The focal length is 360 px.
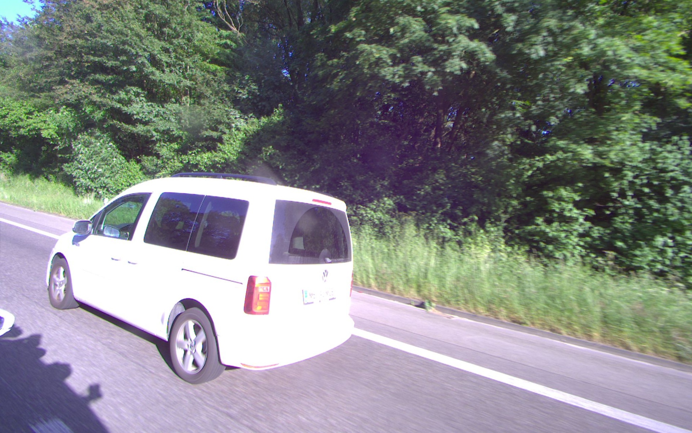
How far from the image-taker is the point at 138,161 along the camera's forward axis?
24.8 meters

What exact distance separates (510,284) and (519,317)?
3.79ft

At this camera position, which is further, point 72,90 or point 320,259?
point 72,90

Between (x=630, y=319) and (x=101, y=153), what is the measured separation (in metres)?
25.9

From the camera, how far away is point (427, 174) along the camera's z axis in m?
12.7

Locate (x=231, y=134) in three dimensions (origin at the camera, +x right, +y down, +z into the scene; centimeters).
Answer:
(-555, -422, 1703)

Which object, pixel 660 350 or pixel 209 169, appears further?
pixel 209 169

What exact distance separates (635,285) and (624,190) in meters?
2.78

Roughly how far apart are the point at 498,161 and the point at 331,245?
11.9 metres

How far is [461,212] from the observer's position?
1113 centimetres

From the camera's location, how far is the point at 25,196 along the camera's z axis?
854 inches

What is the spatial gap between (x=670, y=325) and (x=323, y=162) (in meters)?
11.6

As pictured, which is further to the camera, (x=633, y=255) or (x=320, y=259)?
(x=633, y=255)

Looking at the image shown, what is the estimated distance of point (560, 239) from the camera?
9843mm

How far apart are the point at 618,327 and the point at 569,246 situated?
138 inches

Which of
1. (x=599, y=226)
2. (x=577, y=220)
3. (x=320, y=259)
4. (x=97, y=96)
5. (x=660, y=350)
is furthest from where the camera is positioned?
(x=97, y=96)

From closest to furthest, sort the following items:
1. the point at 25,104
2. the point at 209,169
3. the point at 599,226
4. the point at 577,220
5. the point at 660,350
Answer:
1. the point at 660,350
2. the point at 599,226
3. the point at 577,220
4. the point at 209,169
5. the point at 25,104

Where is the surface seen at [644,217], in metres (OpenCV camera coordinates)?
(7.89, -0.23, 9.44)

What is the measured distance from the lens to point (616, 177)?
8957 millimetres

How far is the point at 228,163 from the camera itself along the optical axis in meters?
16.6

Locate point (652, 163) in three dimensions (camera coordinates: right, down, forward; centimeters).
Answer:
(735, -145, 857)

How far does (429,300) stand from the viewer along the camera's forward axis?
7847mm

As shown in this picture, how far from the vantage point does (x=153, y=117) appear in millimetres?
20144
